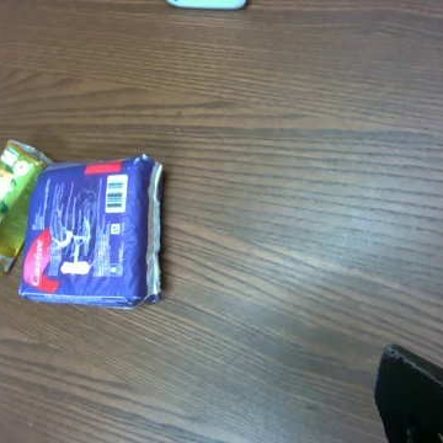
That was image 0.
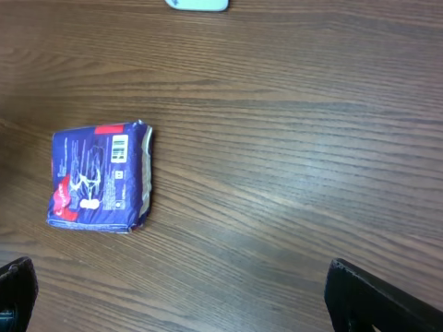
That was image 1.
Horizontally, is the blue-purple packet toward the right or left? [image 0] left
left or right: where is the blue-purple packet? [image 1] left
